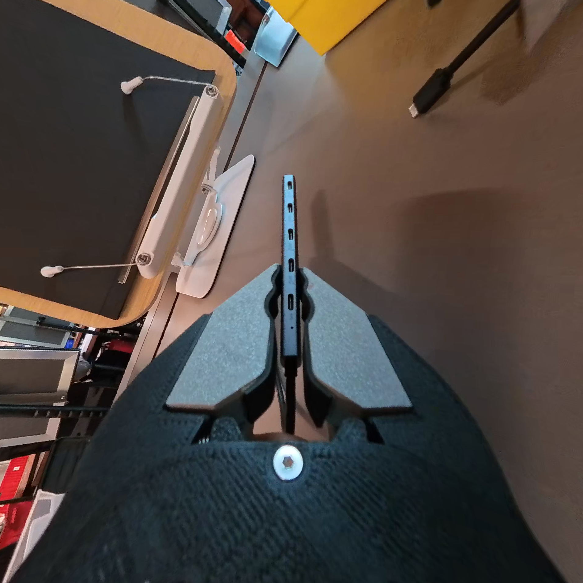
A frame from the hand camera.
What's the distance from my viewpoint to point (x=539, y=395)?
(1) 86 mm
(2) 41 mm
(1)

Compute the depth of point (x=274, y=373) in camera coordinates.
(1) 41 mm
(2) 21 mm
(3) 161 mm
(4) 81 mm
(4)

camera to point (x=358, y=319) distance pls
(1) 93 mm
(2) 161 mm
(1)

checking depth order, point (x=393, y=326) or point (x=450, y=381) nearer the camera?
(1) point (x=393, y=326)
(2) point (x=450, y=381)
(2)

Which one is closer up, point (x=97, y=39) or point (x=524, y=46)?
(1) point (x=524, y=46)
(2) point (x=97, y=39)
(1)

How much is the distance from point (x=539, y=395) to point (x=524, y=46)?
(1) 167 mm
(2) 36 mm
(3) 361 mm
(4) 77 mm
(1)

